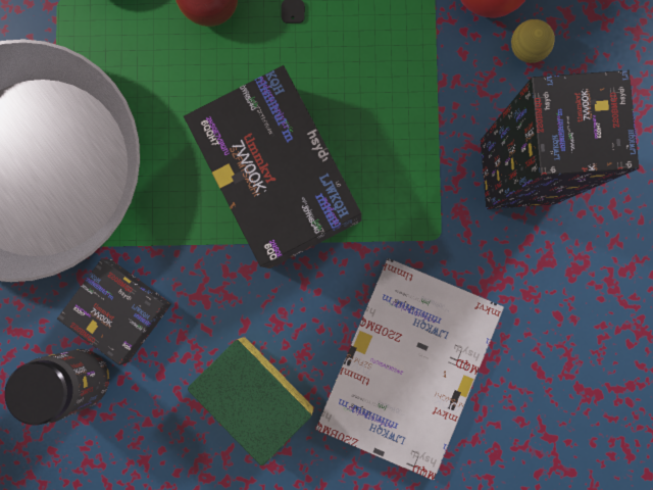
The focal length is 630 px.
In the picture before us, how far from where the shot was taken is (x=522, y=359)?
633mm

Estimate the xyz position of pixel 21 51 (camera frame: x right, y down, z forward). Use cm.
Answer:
(-30.5, -19.4, 64.5)

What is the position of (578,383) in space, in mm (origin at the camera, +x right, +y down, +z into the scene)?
(257, 142, 629)

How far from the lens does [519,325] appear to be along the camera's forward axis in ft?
2.086

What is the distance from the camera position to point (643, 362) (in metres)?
0.626

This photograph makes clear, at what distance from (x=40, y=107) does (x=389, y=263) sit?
0.401 m

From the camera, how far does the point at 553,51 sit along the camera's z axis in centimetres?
65.3

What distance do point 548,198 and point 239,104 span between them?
0.307 meters

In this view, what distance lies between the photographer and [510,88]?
0.653 metres

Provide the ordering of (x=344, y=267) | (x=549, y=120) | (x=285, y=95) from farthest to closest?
(x=344, y=267) → (x=285, y=95) → (x=549, y=120)

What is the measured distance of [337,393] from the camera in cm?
63.0

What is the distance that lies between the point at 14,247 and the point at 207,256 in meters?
0.199

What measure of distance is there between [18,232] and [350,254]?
1.130 ft

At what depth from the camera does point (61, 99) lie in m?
0.672

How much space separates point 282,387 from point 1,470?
1.005ft

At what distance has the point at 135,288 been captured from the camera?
63.1 centimetres

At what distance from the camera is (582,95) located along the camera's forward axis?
17.70 inches

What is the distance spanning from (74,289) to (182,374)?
0.142 m

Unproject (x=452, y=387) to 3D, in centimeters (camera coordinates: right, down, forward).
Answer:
(12.7, 14.3, 62.4)

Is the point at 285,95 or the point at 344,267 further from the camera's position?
the point at 344,267

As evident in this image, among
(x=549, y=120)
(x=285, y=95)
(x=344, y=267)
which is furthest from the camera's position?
(x=344, y=267)
